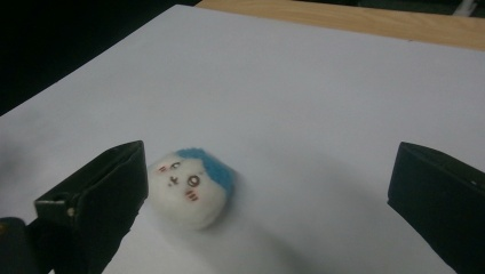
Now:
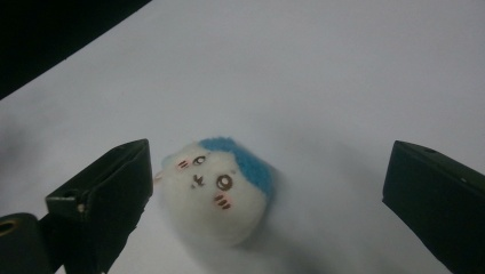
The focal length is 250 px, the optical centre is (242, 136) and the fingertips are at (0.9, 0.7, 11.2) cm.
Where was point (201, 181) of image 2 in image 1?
[176, 180]
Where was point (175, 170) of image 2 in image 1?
[156, 173]
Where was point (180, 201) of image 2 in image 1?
[159, 196]
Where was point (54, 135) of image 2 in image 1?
[48, 150]
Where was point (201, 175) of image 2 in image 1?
[176, 176]
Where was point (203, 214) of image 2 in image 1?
[176, 204]
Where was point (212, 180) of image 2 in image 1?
[184, 180]
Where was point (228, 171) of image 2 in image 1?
[196, 173]
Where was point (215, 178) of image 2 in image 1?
[187, 178]
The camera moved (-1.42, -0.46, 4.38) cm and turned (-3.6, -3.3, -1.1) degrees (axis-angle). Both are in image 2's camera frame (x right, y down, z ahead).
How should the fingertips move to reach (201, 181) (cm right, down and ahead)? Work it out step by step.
Match in image 1: (176, 180)
Lens distortion: small
Without the rotation = (176, 180) rotated by (3.6, 3.3, 1.1) degrees = (191, 162)
Shift in y = 162 − 181 = -19 px
Pixels from centre = 162 − 136 = 26 px
Depth = (focal length × move down − pixels from centre × move ahead) / shift = (250 × (-0.46) − 26 × 4.38) / (-19) = (-115 − 113.88) / (-19) = -228.88 / (-19) = 12.0 cm
Right of the camera = (x − centre x) × depth / focal length = (201 − 242) × 12.0 / 250 = -2.0 cm
Down from the camera = (y − centre y) × depth / focal length = (181 − 136) × 12.0 / 250 = 2.2 cm
Offset = (right, down, depth) − fingertips = (-2.0, 2.2, 12.0) − (0.9, 0.7, 11.2) = (-2.9, 1.5, 0.8) cm
Between the fingers? maybe
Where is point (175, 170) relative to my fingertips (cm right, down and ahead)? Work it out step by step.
Match in image 1: (156, 173)
Lens distortion: small
Without the rotation = (156, 173) rotated by (3.6, 3.3, 1.1) degrees = (172, 155)
Shift in y = 155 − 170 = -15 px
Pixels from centre = 155 − 136 = 19 px
Depth = (focal length × move down − pixels from centre × move ahead) / shift = (250 × (-0.46) − 19 × 4.38) / (-15) = (-115 − 83.22) / (-15) = -198.22 / (-15) = 13.2 cm
Right of the camera = (x − centre x) × depth / focal length = (175 − 242) × 13.2 / 250 = -3.5 cm
Down from the camera = (y − centre y) × depth / focal length = (170 − 136) × 13.2 / 250 = 1.8 cm
Offset = (right, down, depth) − fingertips = (-3.5, 1.8, 13.2) − (0.9, 0.7, 11.2) = (-4.4, 1.1, 2.0) cm
Between the fingers? no
